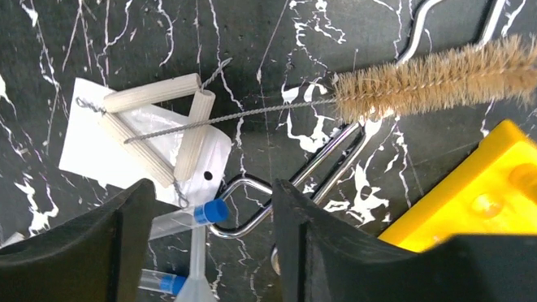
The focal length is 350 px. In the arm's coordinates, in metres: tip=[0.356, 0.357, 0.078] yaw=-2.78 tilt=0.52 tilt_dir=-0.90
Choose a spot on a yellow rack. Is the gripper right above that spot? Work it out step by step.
Yellow rack: pixel (510, 182)
Spot straight below the gripper: (231, 142)
Gap right in the image: about 0.144 m
Gap up in the image: about -0.012 m
Image right, in the arm's axes = (cos(yaw), sin(yaw)) = (cos(-2.78), sin(-2.78)) = (-0.935, -0.354)
Image up, in the arm's axes = (-sin(yaw), cos(yaw)) = (0.354, -0.935)
Move = gap right * image right + gap up * image up = 0.144 * (-0.935, -0.354) + (-0.012) * (0.354, -0.935) = (-0.139, -0.040) m
Goal = tip + move = (0.356, 0.357) + (-0.139, -0.040) = (0.217, 0.317) m
Distance to move = sqrt((-0.139)^2 + (-0.040)^2) = 0.145 m
Lined up (within 0.02 m)? 0.145 >= 0.02, so no
